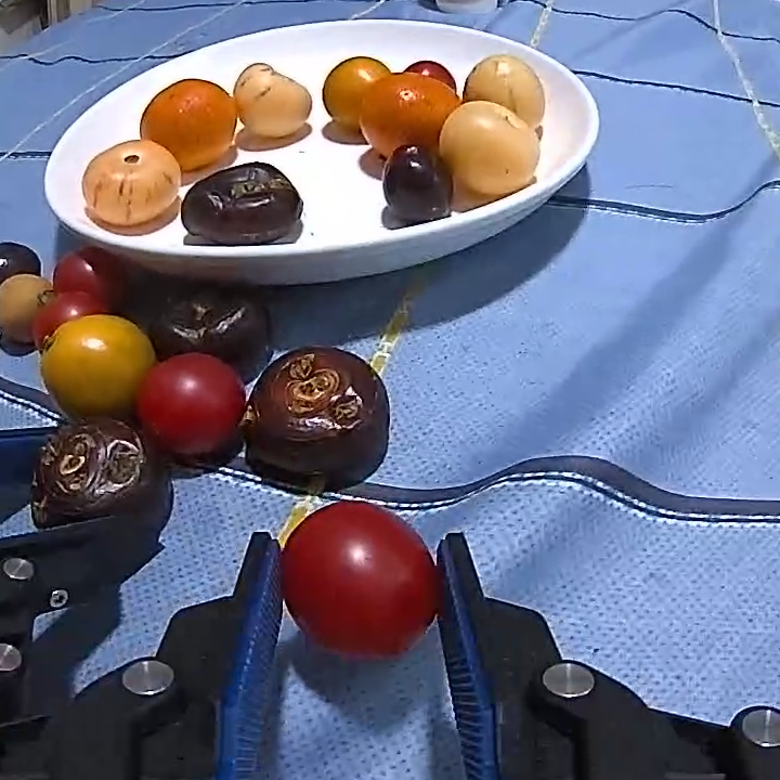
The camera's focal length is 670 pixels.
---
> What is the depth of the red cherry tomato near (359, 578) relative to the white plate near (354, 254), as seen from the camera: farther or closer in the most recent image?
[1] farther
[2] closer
2
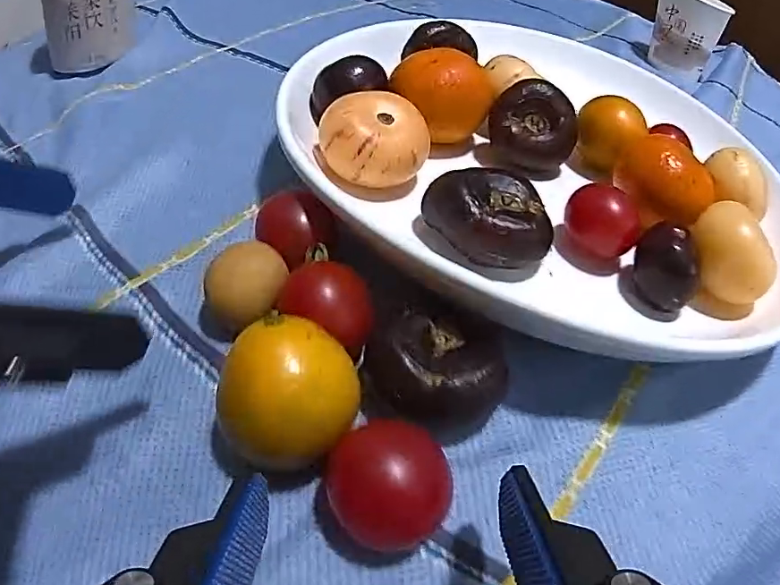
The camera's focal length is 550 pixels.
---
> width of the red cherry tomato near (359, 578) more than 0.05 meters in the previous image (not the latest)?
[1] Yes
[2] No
2
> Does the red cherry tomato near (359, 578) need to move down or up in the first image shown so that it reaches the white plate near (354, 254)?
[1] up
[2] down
1
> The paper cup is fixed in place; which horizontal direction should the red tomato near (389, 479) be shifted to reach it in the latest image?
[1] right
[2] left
1
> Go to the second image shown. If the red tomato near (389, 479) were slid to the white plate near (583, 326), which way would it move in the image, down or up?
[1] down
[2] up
2
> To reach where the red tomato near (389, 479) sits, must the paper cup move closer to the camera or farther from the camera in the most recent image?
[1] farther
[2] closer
2
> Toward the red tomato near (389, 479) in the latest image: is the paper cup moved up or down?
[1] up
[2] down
2
